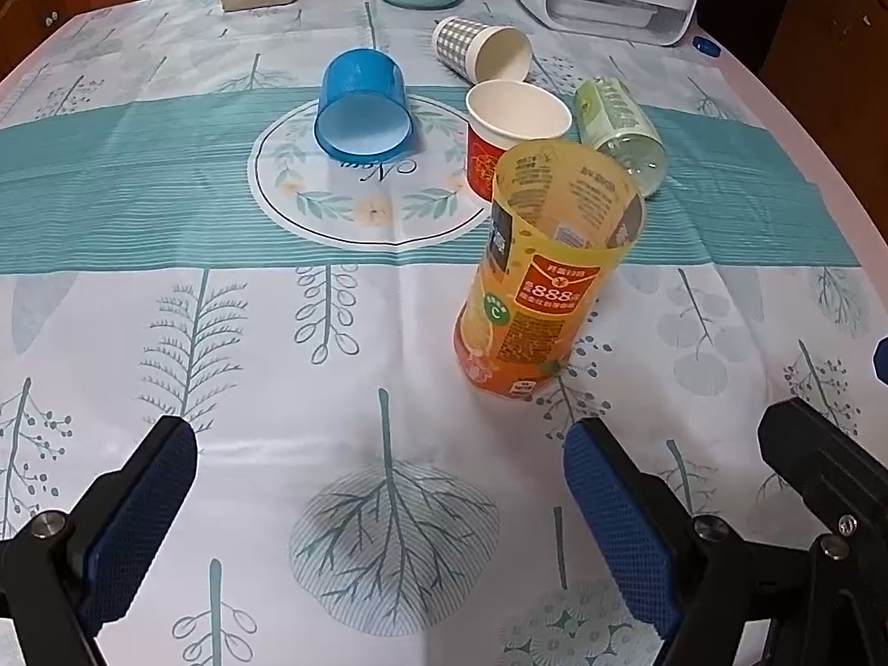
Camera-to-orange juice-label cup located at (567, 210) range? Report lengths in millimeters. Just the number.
212
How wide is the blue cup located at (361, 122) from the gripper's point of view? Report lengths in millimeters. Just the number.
62
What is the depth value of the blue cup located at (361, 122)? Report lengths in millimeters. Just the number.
343
